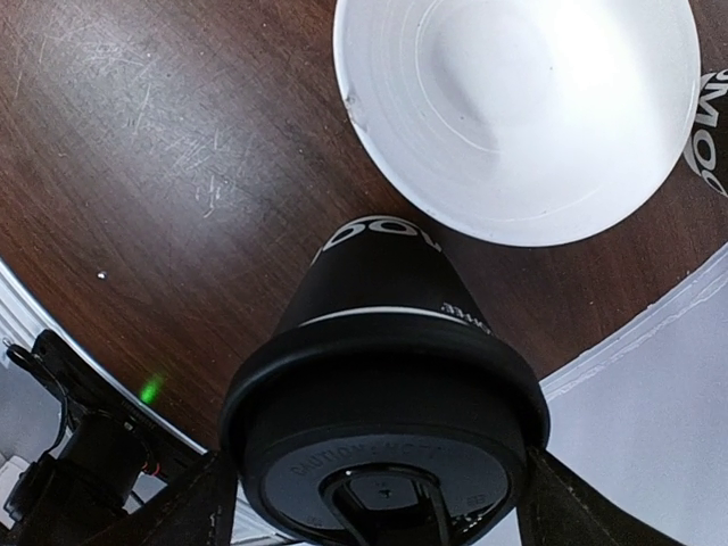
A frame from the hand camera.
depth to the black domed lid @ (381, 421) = 67mm
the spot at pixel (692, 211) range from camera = 166mm
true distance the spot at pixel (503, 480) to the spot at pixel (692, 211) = 196mm
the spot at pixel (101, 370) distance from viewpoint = 237mm
